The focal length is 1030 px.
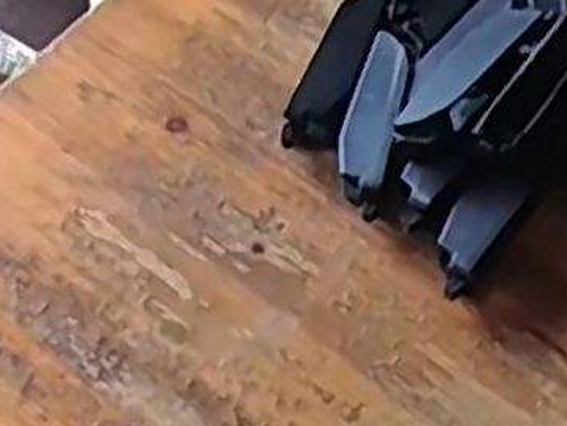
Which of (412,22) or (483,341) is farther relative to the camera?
(412,22)

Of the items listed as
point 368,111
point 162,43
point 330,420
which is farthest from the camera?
point 162,43

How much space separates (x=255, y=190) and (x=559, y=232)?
10.7 cm

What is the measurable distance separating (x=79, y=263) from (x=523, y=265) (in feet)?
0.50

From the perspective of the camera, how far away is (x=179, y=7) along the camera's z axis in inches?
16.27

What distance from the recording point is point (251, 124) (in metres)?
0.39

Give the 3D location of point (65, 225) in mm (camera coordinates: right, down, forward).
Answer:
(-77, 5, 367)

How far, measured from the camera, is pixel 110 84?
15.70 inches

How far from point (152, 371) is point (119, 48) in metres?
0.14

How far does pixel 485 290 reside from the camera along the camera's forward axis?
34.4cm

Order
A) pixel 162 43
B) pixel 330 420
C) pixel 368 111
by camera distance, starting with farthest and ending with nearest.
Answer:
pixel 162 43
pixel 368 111
pixel 330 420

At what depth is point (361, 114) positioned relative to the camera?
36.3cm

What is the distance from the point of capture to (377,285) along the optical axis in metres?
0.35

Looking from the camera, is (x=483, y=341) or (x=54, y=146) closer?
(x=483, y=341)

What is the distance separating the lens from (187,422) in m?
0.33

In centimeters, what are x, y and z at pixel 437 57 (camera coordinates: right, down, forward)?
(5.5, -5.5, 37.1)

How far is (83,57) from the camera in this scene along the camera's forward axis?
40.7cm

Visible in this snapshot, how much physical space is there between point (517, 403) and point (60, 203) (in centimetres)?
17.3

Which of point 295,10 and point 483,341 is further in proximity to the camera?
point 295,10

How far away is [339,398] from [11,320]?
11.4 cm

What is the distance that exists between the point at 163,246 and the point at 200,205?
20 mm

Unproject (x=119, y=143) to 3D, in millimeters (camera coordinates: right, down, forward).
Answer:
(-60, -26, 384)

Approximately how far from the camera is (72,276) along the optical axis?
35.7 cm
